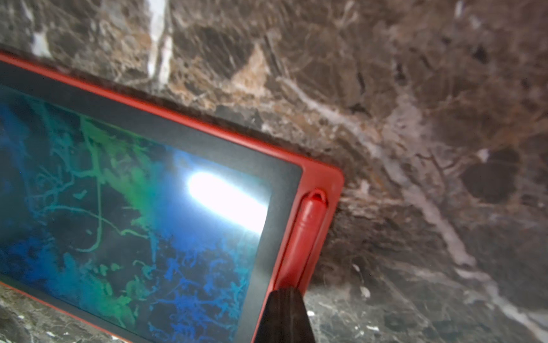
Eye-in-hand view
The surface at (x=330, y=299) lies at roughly 9.6 cm from the camera.
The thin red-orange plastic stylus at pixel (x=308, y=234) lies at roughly 8.3 cm from the camera.
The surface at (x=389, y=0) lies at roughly 6.1 cm from the camera.
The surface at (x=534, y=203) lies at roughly 6.6 cm from the camera.
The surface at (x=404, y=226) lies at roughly 7.9 cm from the camera.
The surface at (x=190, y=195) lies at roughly 9.3 cm from the camera.
